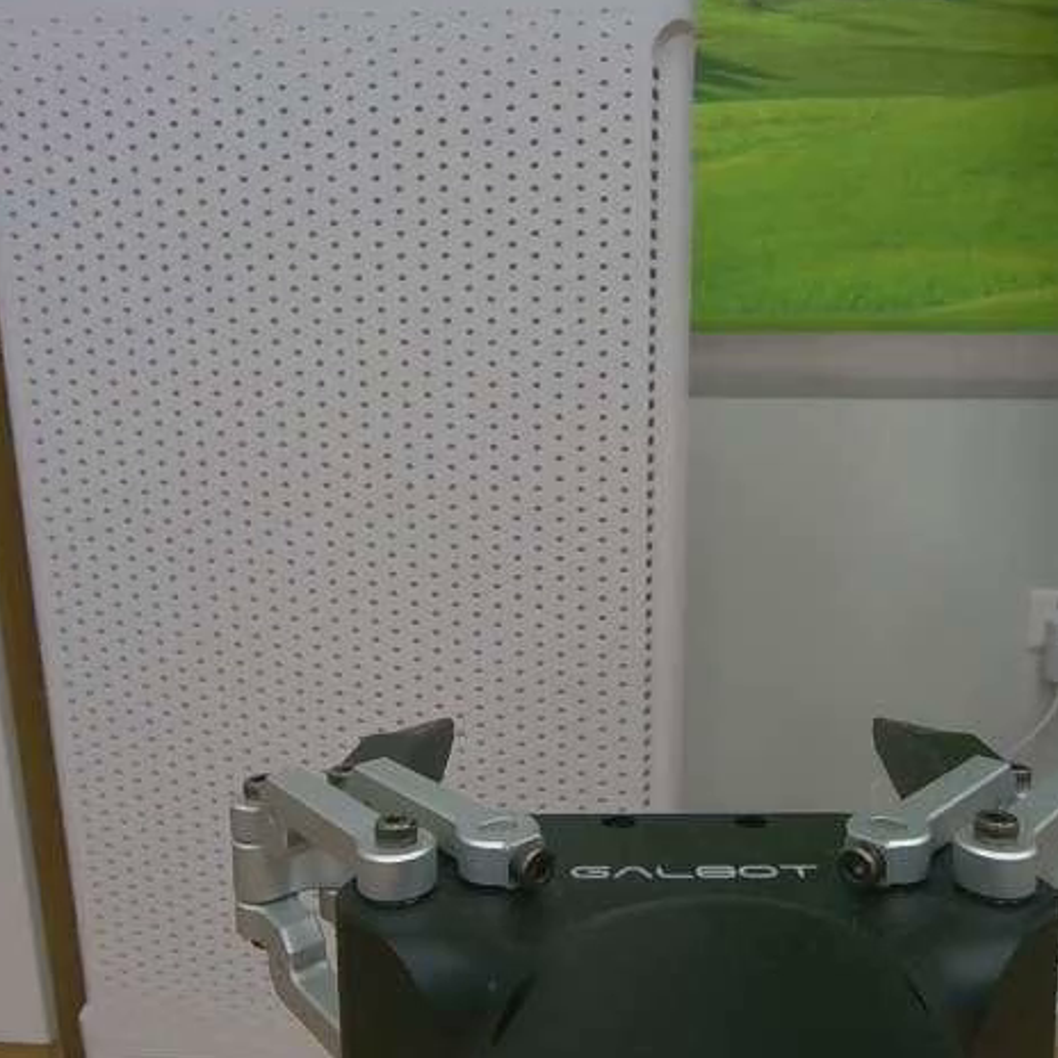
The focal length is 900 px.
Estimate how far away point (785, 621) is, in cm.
124.7
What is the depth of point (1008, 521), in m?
1.195
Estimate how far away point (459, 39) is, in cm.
63.8
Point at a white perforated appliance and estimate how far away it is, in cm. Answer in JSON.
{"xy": [338, 233], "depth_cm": 67.3}
